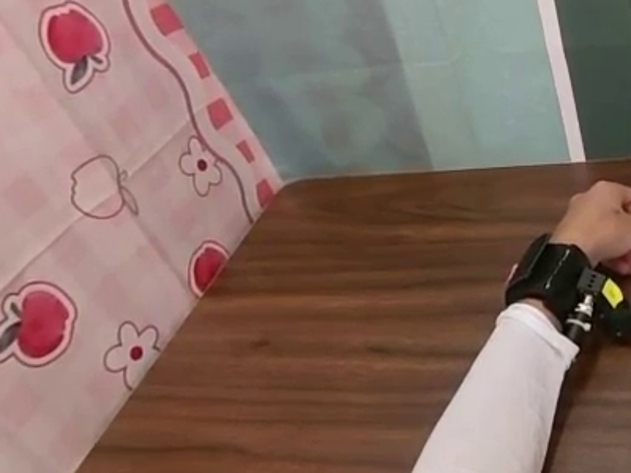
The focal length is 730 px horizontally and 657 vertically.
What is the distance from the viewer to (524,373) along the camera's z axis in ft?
1.484

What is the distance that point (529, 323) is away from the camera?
476 millimetres

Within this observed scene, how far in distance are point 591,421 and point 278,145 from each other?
1.639ft

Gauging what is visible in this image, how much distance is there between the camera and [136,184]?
708mm

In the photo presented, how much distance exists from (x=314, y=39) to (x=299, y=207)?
0.207m

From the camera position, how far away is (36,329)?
2.029 ft

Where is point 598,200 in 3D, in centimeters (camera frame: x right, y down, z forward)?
(22.4, -3.1, 55.6)

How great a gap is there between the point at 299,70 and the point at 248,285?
0.791ft

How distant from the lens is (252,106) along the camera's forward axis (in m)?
0.809

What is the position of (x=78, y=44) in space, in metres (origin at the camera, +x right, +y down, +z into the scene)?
(-0.181, -0.172, 0.657)

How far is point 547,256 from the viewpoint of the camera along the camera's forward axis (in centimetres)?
50.2

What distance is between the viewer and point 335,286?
69.7 centimetres

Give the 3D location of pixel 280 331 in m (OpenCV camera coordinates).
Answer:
(-0.026, 0.091, 0.671)

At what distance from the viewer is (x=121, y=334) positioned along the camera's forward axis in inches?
27.12

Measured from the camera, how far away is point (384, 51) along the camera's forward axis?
2.335ft
